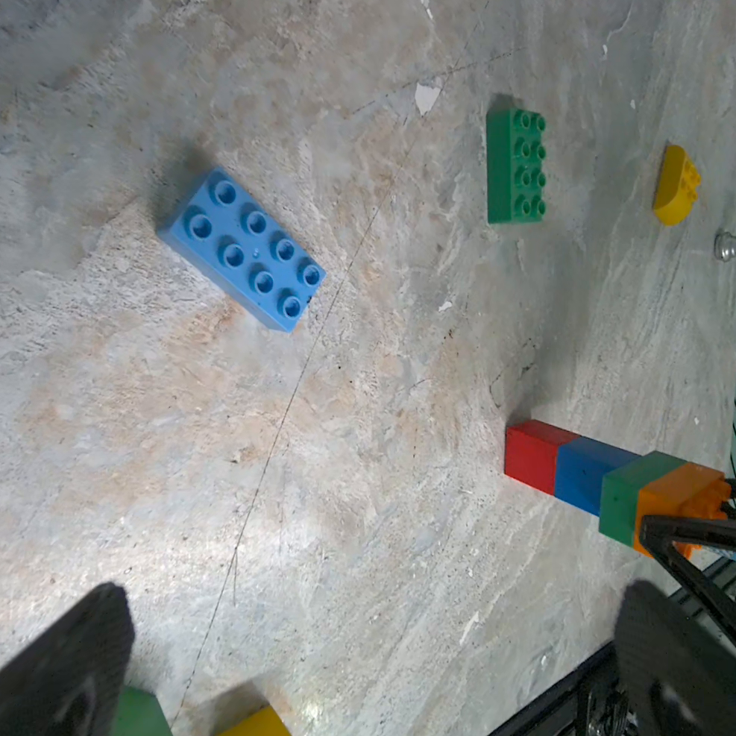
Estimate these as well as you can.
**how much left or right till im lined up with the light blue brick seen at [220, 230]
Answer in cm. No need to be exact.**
left: 6cm

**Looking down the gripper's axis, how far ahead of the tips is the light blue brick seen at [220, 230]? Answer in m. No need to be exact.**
about 0.13m

